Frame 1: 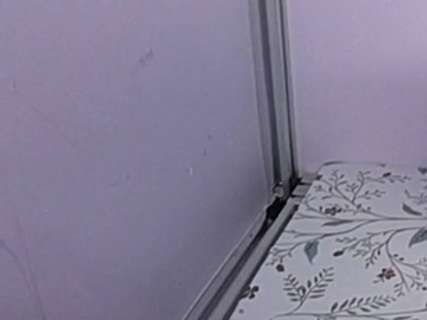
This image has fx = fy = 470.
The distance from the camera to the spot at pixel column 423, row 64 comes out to 17.4 inches.
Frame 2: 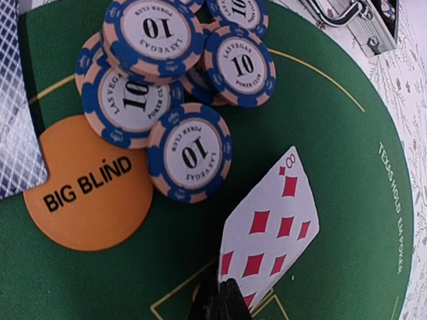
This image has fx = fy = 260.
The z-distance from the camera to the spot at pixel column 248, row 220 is 4.4 inches.
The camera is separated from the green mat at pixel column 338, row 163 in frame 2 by 6.4 inches.
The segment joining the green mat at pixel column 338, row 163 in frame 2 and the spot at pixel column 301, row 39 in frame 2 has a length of 3.3 inches.
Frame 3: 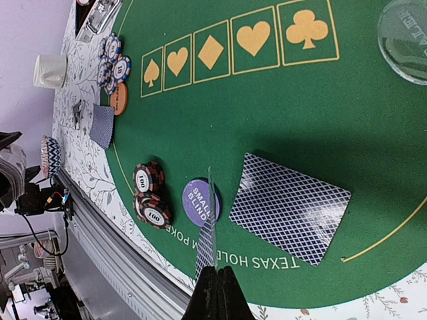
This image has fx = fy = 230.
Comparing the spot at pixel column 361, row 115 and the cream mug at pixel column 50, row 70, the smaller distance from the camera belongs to the spot at pixel column 361, row 115.
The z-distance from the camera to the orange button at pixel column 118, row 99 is 11.6 inches.
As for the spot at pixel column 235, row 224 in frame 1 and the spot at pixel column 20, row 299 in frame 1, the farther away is the spot at pixel column 235, row 224 in frame 1.
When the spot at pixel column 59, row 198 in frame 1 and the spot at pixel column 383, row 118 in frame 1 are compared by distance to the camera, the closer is the spot at pixel column 59, row 198 in frame 1.
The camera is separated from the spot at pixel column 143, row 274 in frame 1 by 13.5 inches.
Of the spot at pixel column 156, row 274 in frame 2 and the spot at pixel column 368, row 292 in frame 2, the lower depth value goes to the spot at pixel column 156, row 274 in frame 2.
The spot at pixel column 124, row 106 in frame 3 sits 11.3 inches from the camera.
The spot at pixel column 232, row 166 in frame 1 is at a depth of 18.3 inches.
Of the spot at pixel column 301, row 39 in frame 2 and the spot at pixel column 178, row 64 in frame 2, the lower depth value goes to the spot at pixel column 178, row 64 in frame 2.
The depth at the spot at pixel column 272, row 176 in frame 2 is 4.7 inches.
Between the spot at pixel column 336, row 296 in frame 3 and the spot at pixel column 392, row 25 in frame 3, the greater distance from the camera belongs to the spot at pixel column 336, row 296 in frame 3.
